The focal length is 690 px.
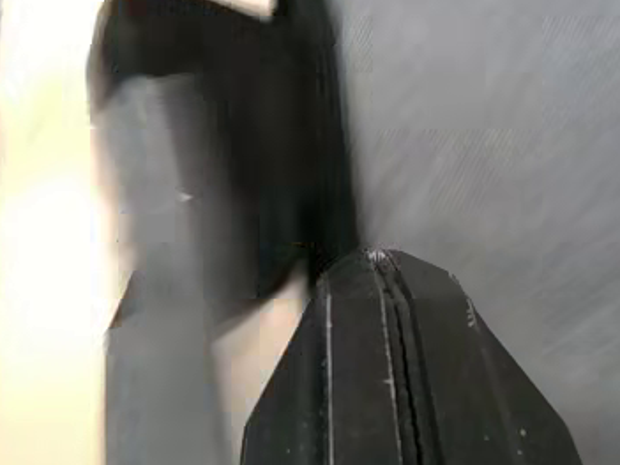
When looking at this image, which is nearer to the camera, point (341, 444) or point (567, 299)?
point (341, 444)

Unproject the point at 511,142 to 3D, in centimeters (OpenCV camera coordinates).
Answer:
(3.8, -1.7, 13.1)

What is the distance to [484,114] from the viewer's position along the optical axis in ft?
0.446

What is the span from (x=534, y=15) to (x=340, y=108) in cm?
4.6

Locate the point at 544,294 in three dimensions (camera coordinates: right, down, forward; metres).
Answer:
(0.039, 0.010, 0.116)

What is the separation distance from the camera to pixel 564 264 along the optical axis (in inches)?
4.65

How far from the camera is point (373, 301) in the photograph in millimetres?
77

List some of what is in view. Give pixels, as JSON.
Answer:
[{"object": "grey fabric", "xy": [597, 55]}]

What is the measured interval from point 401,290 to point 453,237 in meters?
0.050

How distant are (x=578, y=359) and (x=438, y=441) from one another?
0.189 feet

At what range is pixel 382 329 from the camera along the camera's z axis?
0.072 metres

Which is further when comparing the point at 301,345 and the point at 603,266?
the point at 603,266

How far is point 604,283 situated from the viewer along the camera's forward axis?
0.377 ft

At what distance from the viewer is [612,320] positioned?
0.112 m

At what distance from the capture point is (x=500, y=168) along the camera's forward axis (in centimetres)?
12.9

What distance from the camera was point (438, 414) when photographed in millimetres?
64

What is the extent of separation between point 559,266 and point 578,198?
0.014 metres
